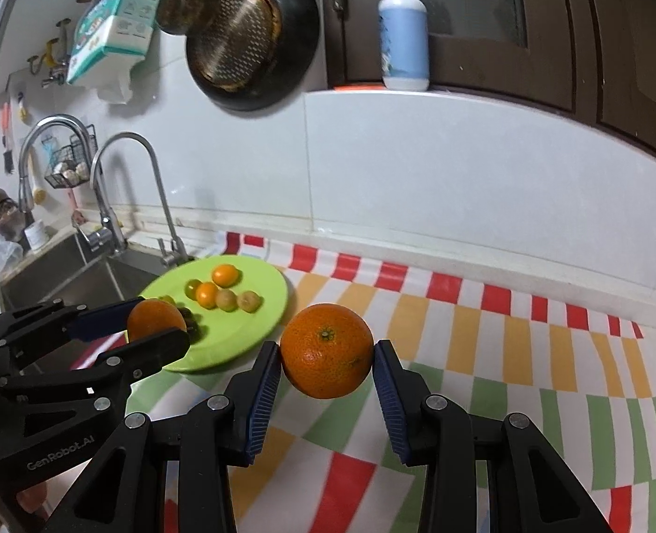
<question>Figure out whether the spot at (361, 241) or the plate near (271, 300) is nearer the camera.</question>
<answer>The plate near (271, 300) sits closer.</answer>
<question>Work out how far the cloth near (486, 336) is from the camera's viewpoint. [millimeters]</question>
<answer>288 mm.</answer>
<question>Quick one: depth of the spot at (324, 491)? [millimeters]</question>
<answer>Depth: 166 mm.</answer>
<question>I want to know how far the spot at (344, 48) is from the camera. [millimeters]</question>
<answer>It's 330 mm away.</answer>
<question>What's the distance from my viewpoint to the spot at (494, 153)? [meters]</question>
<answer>That's 0.28 m.</answer>
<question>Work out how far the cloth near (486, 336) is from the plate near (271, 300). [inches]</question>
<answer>About 10 in, straight-line.</answer>
